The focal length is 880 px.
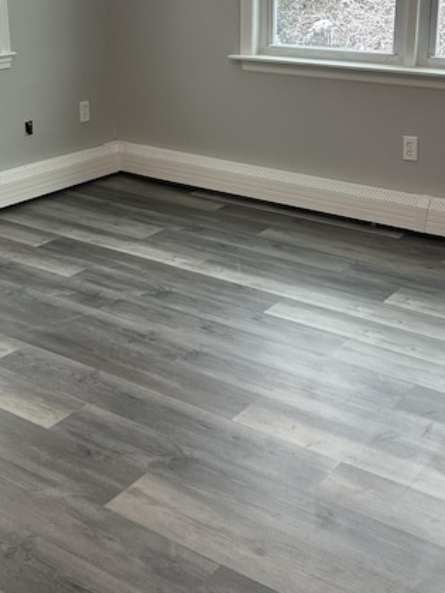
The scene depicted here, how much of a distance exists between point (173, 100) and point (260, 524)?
3.26m

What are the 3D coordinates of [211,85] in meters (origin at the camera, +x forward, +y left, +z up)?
(4.85, 0.06, 1.19)

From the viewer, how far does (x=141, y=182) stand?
5.21 meters

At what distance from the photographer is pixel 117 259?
4.01 meters

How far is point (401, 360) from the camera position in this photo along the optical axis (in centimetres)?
315

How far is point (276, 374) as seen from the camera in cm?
303

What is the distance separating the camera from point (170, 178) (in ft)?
16.9

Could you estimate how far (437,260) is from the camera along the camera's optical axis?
4.05 m

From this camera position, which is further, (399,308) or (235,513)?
(399,308)

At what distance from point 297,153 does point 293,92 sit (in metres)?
0.33

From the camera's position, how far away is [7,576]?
212cm

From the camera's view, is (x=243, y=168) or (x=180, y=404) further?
(x=243, y=168)

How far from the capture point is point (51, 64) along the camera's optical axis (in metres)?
4.84

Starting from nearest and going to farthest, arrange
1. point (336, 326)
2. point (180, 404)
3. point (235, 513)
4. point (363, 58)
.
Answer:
point (235, 513) < point (180, 404) < point (336, 326) < point (363, 58)

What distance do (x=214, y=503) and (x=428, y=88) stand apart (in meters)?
2.56

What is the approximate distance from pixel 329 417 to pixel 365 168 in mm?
2023

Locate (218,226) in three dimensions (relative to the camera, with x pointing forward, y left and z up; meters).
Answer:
(4.46, 0.02, 0.36)

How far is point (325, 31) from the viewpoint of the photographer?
445 centimetres

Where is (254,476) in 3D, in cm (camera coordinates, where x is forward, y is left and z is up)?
(250, -9, -49)

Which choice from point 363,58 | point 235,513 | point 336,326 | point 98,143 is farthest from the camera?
point 98,143

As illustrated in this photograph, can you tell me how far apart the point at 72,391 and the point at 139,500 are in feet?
2.01

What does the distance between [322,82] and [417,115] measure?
1.73 feet
